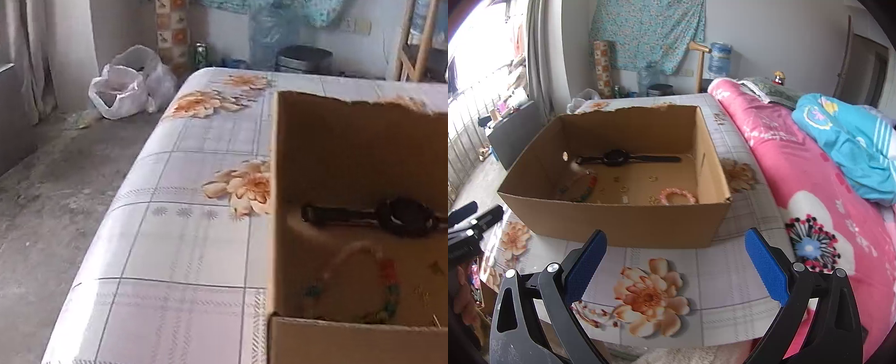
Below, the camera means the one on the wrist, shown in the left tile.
depth of the black watch at (401, 216): 313 mm.
farther from lens, the table at (165, 285) or the point at (255, 88): The point at (255, 88).
depth at the point at (233, 110): 544 mm.
the point at (342, 82) depth value: 665 mm.
direct distance the black watch at (401, 216)–the table at (165, 285): 214 mm.
